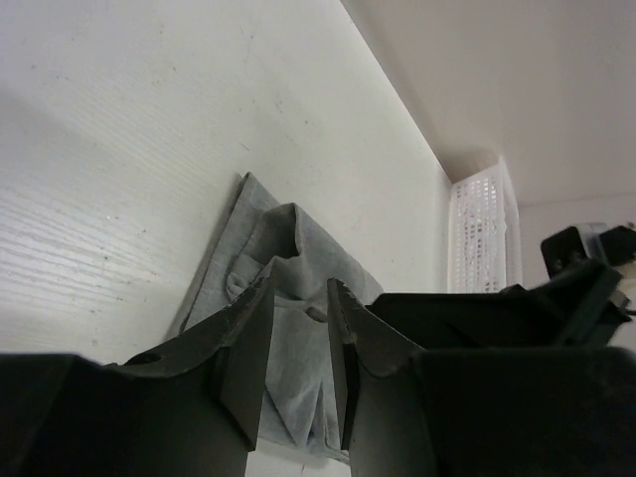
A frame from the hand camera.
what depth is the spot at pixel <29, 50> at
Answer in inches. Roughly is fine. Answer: 7 in
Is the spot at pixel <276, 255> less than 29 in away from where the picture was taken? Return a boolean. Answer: true
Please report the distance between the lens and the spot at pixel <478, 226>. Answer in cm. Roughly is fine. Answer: 73 cm
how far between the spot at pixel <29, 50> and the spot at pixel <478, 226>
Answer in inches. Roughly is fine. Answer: 28 in
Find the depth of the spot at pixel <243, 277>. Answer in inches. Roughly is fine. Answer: 11 in
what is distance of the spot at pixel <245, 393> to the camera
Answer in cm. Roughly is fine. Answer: 9 cm
